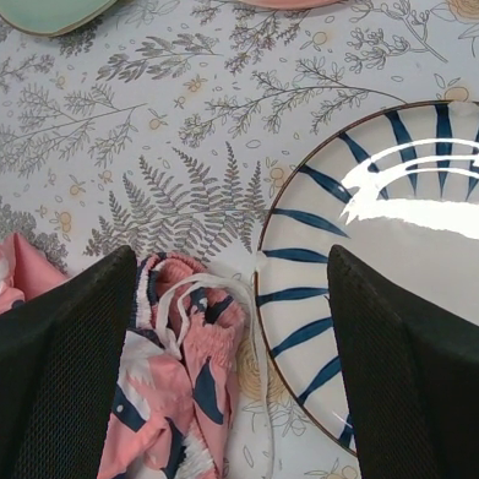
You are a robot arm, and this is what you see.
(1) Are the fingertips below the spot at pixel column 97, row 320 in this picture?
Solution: No.
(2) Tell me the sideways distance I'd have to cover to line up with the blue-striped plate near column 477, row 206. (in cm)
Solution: Measured sideways from the fingers, the position of the blue-striped plate near column 477, row 206 is 13.2 centimetres to the right.
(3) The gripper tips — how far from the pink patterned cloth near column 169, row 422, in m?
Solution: The distance from the fingertips to the pink patterned cloth near column 169, row 422 is 0.177 metres.
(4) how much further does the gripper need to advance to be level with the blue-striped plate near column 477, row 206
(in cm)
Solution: The axial distance from the jaws to the blue-striped plate near column 477, row 206 is 8.1 centimetres.
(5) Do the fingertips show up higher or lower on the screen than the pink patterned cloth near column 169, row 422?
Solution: In the photo, the fingertips appear higher than the pink patterned cloth near column 169, row 422.
